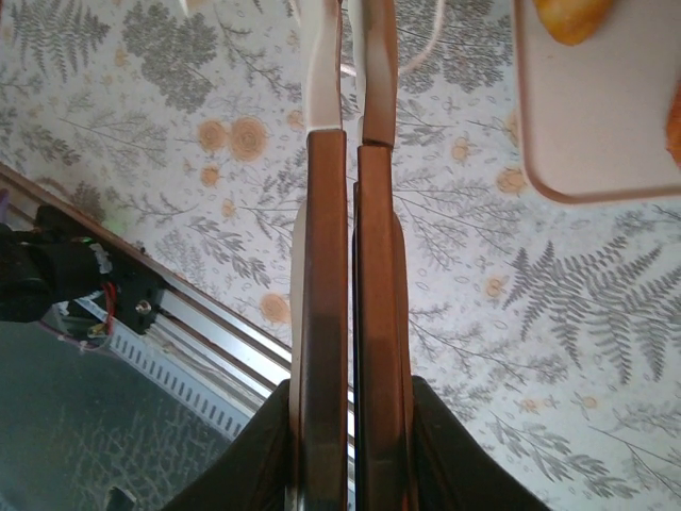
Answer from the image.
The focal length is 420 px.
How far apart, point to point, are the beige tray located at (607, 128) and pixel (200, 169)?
Approximately 342 millimeters.
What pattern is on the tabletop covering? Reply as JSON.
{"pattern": "botanical print with leaves, ferns and small round flowers"}
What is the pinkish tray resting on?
The pinkish tray is resting on a leaf-patterned covering.
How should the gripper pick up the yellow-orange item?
Gently, with a light squeeze.
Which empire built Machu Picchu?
Machu Picchu was built by the Inca Empire.
